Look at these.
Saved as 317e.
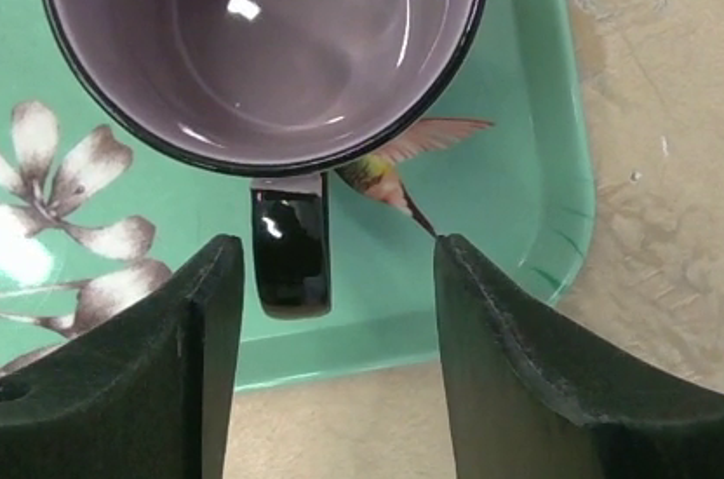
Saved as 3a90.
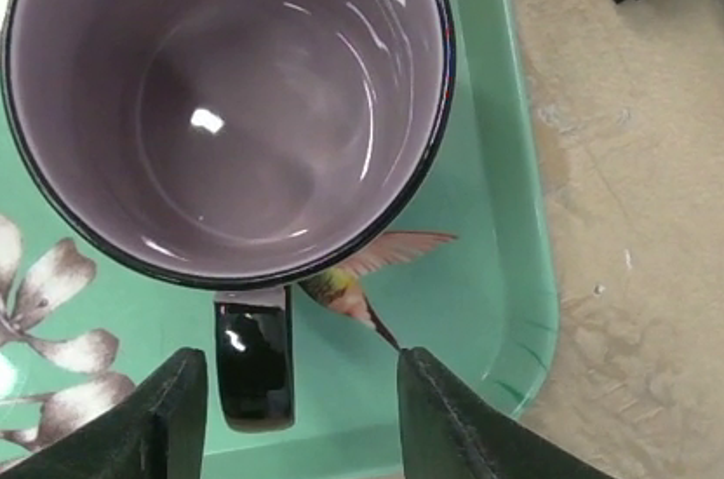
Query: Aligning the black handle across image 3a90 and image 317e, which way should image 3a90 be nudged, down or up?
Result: Up
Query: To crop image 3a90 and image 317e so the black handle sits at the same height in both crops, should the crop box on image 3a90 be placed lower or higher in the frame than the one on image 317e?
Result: Lower
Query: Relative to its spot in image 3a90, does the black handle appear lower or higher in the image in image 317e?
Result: Higher
